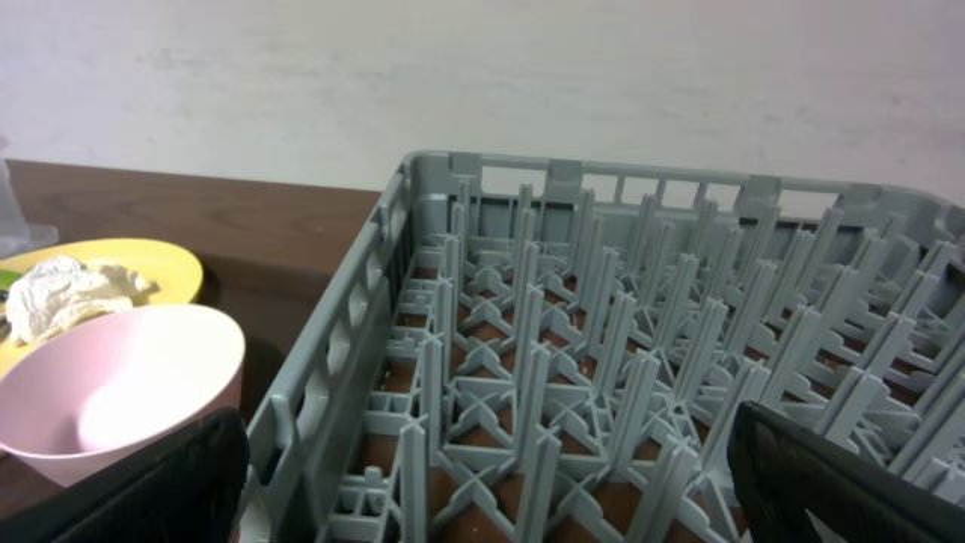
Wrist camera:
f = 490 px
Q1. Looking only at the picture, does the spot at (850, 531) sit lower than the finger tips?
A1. Yes.

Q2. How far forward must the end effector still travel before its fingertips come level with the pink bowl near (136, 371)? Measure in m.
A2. That'd be 0.176 metres.

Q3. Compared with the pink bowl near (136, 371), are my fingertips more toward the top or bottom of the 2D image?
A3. The fingertips are nearer the bottom of the 2D image than the pink bowl near (136, 371).

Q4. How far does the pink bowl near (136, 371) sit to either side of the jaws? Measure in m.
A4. It comes to 0.215 metres left.

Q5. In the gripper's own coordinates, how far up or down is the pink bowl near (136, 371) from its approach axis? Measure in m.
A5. Move the gripper 0.113 metres down.

